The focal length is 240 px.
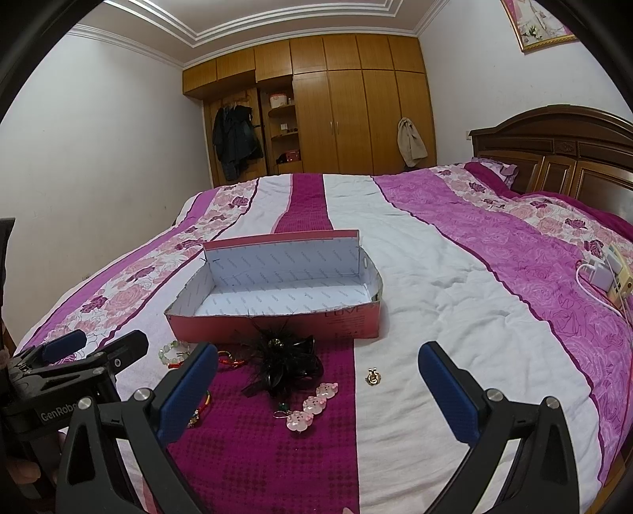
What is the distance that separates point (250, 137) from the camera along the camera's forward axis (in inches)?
105.50

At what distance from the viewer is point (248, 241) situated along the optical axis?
1.282 ft

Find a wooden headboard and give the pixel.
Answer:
[554, 158]

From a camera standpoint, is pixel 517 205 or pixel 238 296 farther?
pixel 517 205

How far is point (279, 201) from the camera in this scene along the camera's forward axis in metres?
1.175

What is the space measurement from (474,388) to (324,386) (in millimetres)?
169

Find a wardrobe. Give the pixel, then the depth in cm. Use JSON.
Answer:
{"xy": [348, 119], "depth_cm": 227.4}

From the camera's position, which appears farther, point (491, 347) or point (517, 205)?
point (517, 205)

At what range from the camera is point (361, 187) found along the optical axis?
1.201 meters

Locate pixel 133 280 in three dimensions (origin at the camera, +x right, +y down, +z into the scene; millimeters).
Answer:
(-464, 15, 485)

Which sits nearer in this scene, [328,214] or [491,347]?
[491,347]

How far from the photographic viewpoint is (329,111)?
224.0 cm

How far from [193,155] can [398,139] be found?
99.11 inches

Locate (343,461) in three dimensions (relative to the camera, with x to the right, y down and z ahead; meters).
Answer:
(0.021, 0.142, 0.144)

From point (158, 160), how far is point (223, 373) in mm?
2613

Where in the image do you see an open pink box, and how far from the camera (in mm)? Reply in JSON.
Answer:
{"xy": [277, 326], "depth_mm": 262}

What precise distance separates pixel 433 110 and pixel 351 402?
309.3cm

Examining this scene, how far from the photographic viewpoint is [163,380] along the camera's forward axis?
0.070m

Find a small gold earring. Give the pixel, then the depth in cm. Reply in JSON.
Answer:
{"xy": [373, 376], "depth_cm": 21.8}

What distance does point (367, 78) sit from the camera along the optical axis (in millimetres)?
2036

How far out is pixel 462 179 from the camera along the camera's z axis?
1.174 meters
